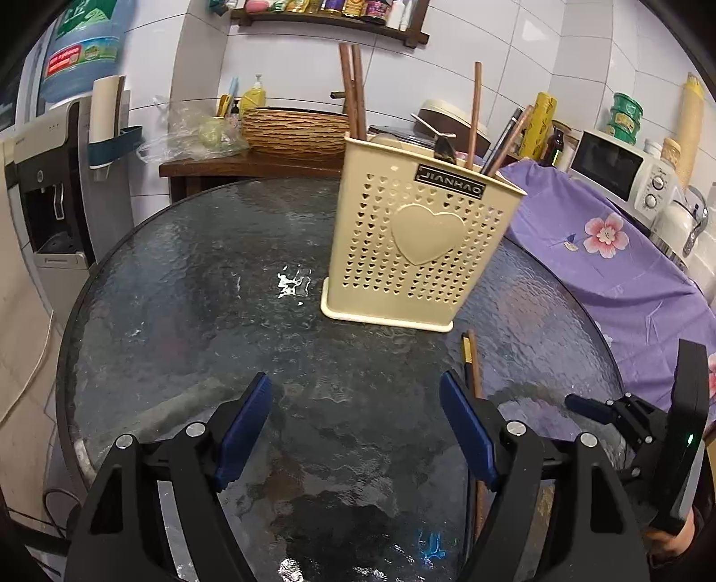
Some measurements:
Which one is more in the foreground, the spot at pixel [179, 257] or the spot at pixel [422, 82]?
the spot at pixel [179, 257]
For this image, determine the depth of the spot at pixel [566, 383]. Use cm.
24.6 cm
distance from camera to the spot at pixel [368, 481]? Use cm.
14.8 cm
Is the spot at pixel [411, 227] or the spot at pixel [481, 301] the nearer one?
the spot at pixel [411, 227]
